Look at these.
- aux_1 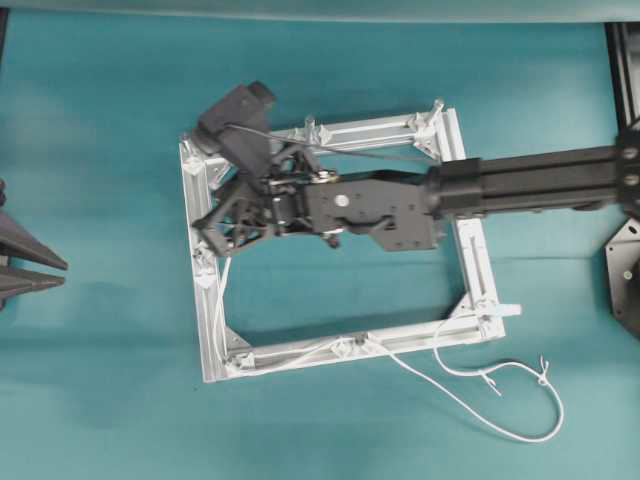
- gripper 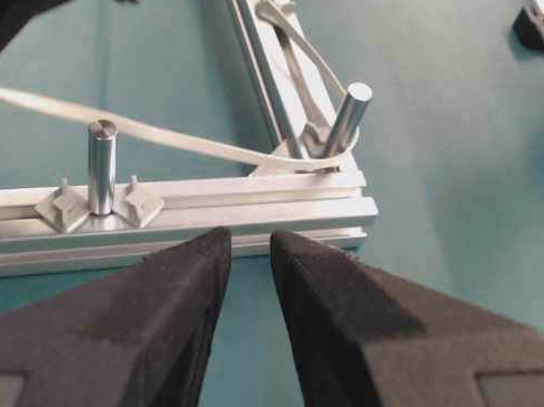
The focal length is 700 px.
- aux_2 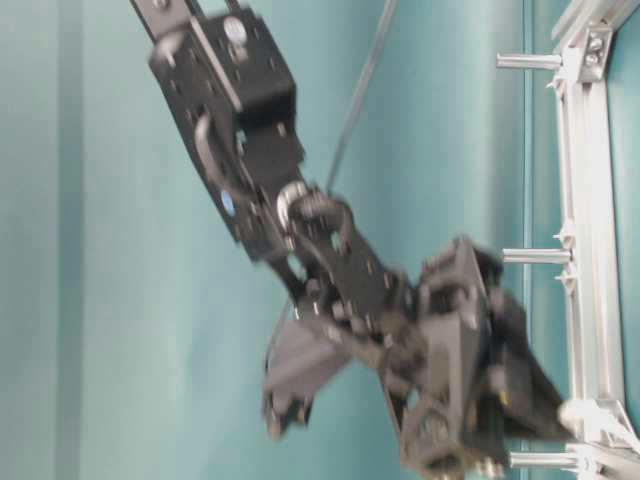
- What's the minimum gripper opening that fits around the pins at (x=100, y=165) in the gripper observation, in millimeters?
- 12mm
